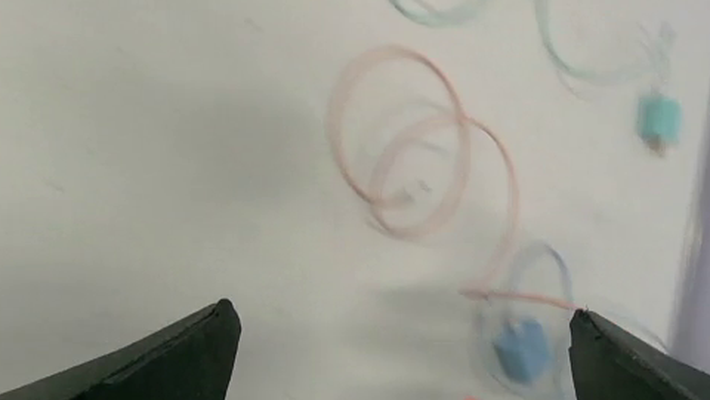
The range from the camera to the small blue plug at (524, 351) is 0.50 metres.
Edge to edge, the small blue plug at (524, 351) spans 0.05 metres.
